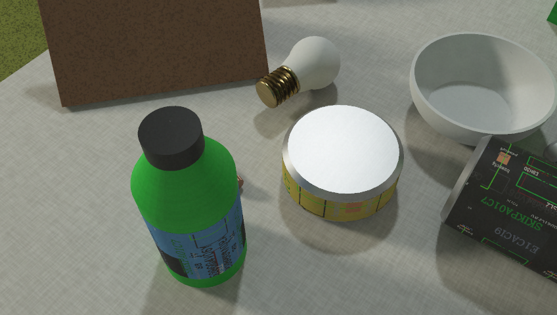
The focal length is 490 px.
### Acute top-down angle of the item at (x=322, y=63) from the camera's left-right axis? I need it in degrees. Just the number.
42

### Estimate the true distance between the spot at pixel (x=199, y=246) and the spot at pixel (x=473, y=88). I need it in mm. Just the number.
275

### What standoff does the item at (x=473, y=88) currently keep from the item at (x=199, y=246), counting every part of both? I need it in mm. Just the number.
155

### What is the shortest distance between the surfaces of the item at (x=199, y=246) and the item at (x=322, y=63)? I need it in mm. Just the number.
93

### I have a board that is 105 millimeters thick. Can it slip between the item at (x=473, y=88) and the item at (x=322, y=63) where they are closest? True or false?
False

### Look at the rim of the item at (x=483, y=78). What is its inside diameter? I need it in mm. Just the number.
102

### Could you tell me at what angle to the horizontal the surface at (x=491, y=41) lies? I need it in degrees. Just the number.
86

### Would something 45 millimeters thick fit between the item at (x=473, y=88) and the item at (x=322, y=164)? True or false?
False

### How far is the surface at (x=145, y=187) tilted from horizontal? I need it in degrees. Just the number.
59

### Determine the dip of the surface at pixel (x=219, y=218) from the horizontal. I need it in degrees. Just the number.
89

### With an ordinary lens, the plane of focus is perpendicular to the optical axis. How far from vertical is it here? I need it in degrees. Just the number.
54

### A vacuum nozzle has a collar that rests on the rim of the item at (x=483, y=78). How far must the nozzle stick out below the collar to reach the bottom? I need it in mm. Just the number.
36

